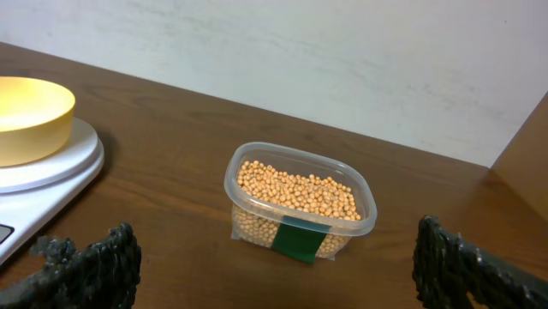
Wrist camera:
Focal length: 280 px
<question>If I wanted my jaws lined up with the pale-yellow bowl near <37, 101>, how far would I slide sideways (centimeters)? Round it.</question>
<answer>Left 27 cm.</answer>
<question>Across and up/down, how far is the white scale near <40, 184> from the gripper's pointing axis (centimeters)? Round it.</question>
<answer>Left 22 cm, down 6 cm.</answer>
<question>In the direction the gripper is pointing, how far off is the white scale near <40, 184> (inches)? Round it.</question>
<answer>6 in.</answer>
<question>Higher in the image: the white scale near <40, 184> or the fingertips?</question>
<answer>The white scale near <40, 184>.</answer>
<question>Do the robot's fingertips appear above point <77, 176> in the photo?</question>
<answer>No.</answer>
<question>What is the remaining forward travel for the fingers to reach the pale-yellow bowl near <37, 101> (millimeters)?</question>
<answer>233 mm.</answer>
